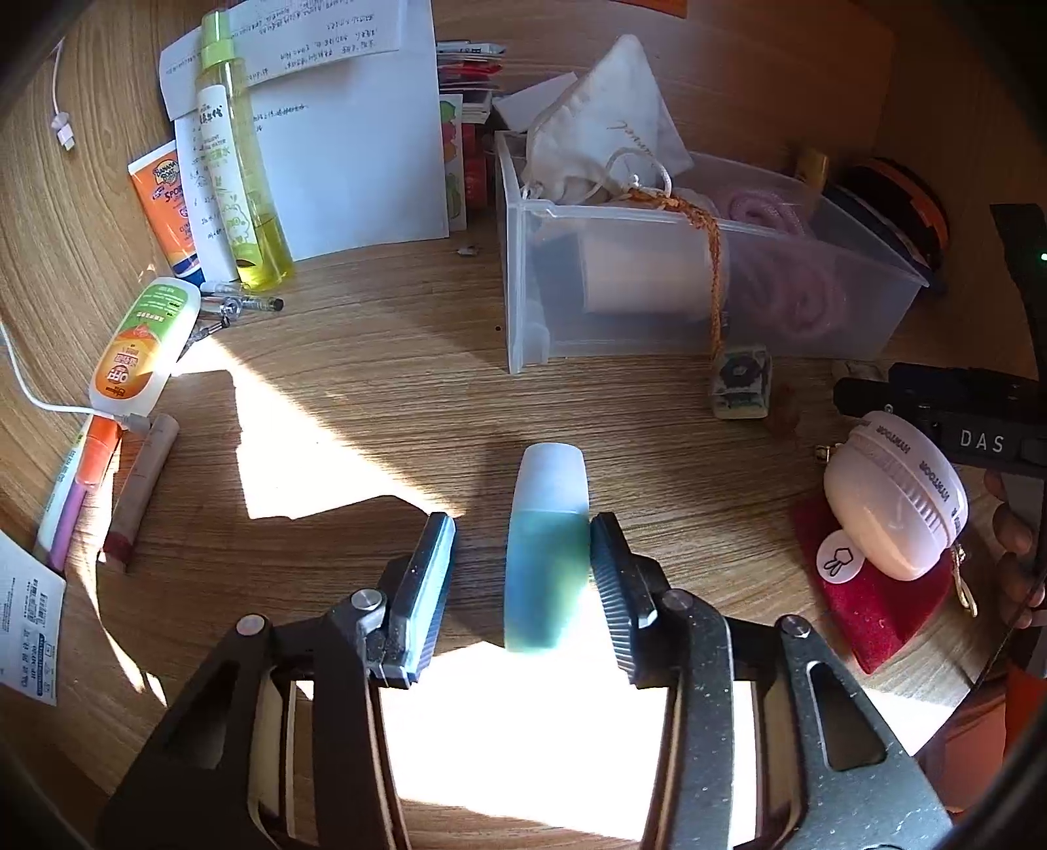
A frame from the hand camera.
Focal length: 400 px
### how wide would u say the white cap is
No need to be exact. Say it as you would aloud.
two centimetres

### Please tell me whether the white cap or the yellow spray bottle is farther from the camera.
the yellow spray bottle

